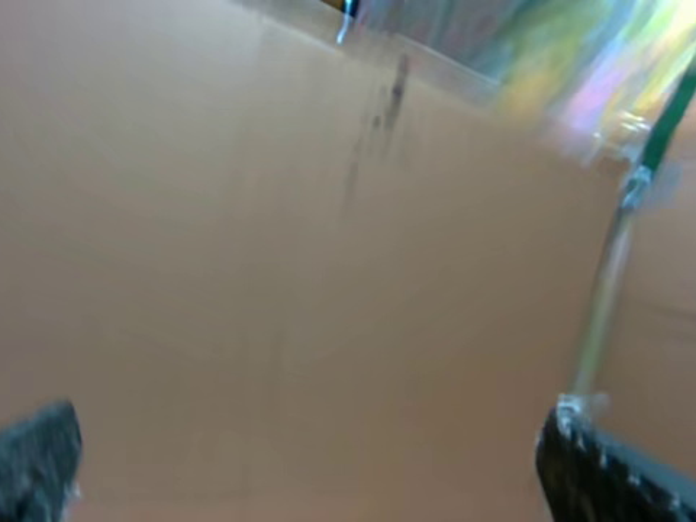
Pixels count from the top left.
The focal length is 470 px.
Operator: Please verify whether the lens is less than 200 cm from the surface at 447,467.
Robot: yes
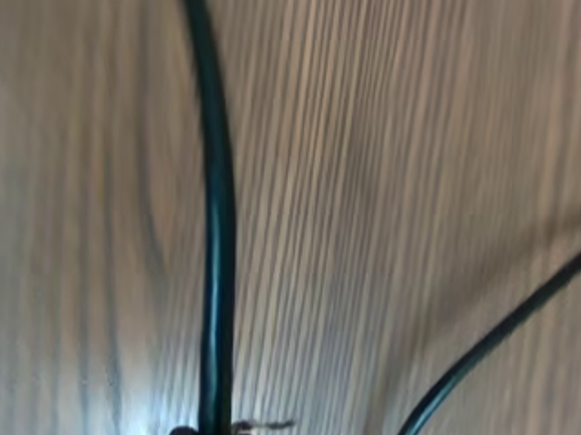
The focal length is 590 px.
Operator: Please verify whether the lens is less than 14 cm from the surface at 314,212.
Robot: no
